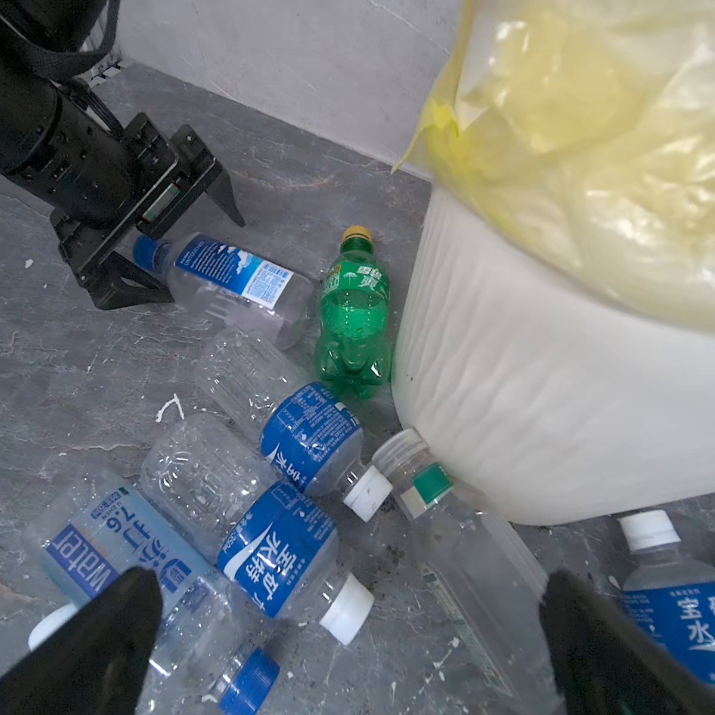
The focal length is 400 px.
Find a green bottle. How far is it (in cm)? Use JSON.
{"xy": [354, 353], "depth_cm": 30.6}
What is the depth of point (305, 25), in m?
0.465
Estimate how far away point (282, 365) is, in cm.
29.0
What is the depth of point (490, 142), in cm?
12.7
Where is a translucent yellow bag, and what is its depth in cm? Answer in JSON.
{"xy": [708, 212], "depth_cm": 7.5}
